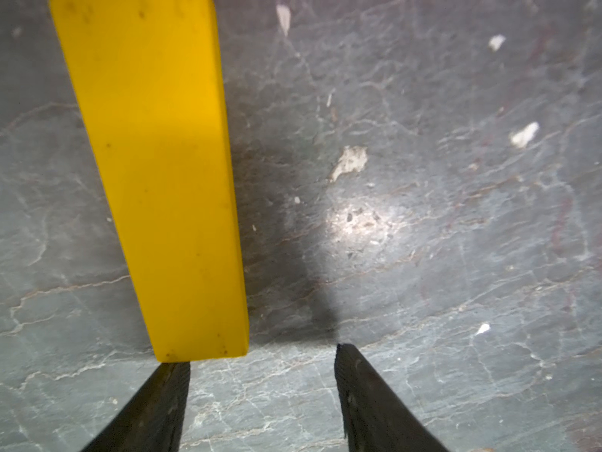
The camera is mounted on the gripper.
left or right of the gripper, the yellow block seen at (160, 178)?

Left.

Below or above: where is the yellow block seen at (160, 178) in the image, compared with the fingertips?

Above.

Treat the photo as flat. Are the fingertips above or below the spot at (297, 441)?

Above.

